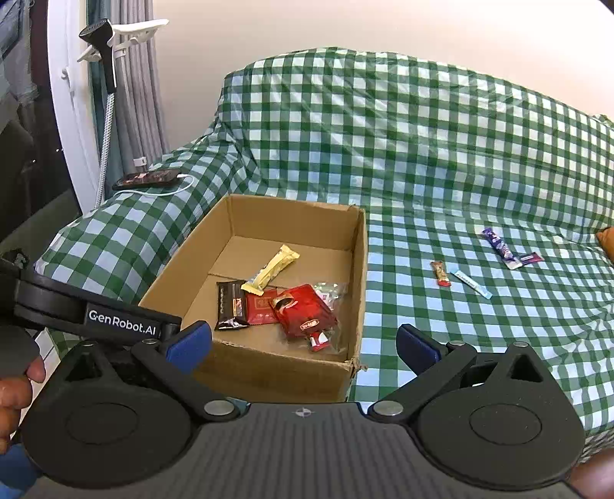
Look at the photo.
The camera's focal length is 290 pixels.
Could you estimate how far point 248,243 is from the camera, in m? 0.614 metres
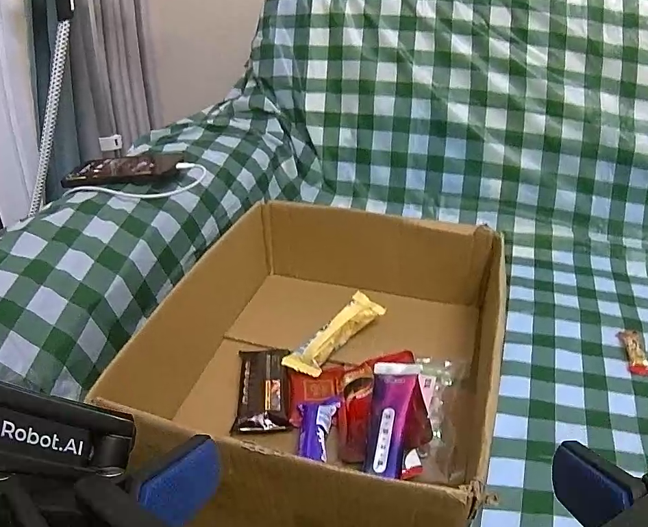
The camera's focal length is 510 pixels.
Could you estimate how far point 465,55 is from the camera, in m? 0.755 metres
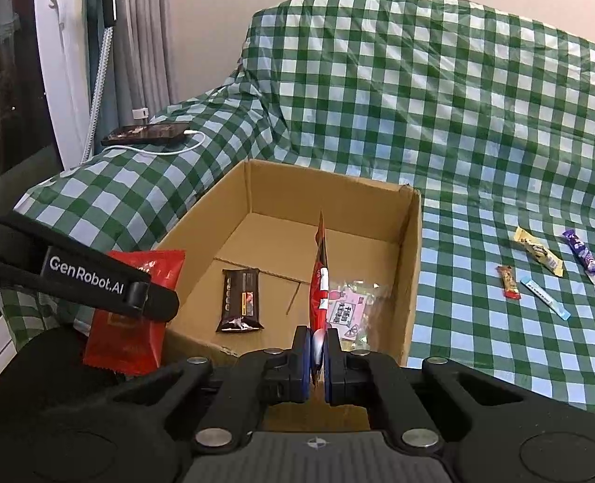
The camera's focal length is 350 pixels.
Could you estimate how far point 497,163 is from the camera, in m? 0.681 metres
